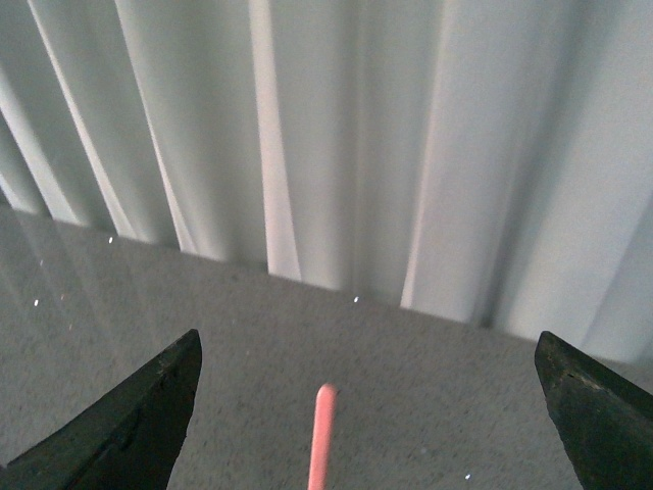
farther target (the spot at [401, 147], the spot at [55, 316]) - The spot at [55, 316]
range to the spot at [468, 265] - 18.1 inches
distance to the spot at [104, 144] minus distance to the spot at [248, 34] - 5.6 inches
3D distance between the spot at [55, 316] and the spot at [110, 130] - 10.2 inches
camera range to the spot at [110, 130] - 21.8 inches
the spot at [427, 298] depth (from camera) - 19.6 inches
point-to-point distance the spot at [104, 144]–the spot at [468, 265] - 20.1 inches
est. distance the spot at [401, 147] to the spot at [427, 298] - 7.3 inches
